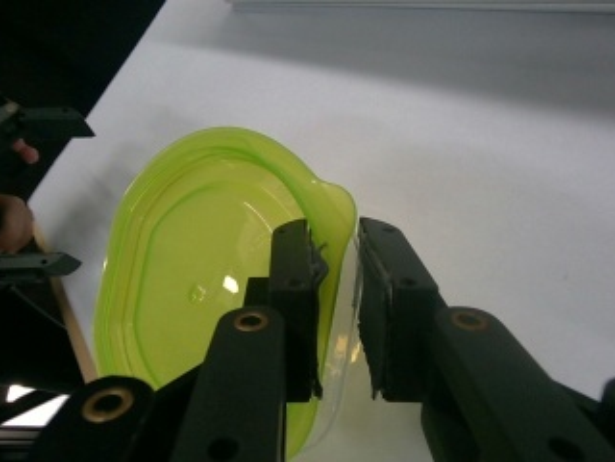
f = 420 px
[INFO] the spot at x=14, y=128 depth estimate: 26 cm
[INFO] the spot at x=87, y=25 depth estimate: 105 cm
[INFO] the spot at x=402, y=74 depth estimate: 20 cm
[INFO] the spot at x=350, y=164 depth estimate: 20 cm
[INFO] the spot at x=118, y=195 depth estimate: 33 cm
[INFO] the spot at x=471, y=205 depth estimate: 16 cm
